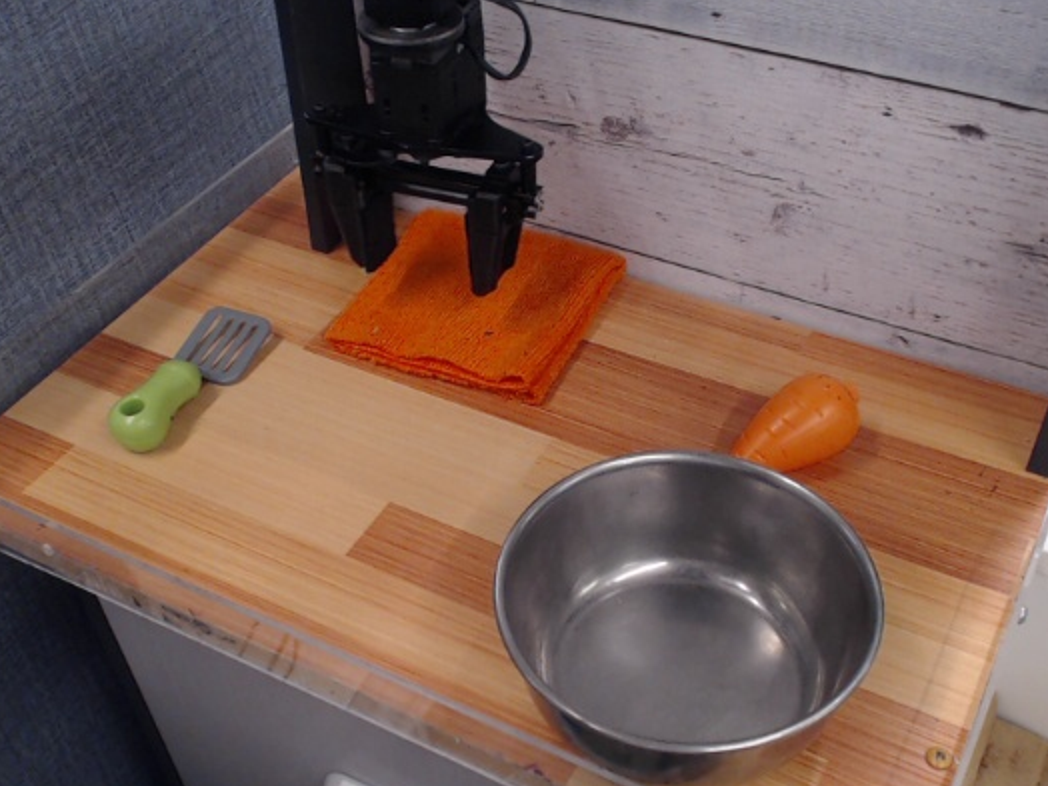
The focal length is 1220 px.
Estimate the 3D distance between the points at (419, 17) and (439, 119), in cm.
4.0
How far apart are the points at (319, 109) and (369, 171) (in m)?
0.03
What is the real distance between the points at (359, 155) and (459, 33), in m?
0.08
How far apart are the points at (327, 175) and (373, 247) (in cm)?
4.0
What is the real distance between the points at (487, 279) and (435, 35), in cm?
10.2
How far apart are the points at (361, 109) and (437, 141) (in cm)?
4.8
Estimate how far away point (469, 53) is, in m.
0.48
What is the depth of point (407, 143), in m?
0.48
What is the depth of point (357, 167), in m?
0.50
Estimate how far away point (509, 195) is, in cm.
48.4
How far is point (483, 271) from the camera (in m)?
0.50
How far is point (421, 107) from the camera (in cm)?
46.6
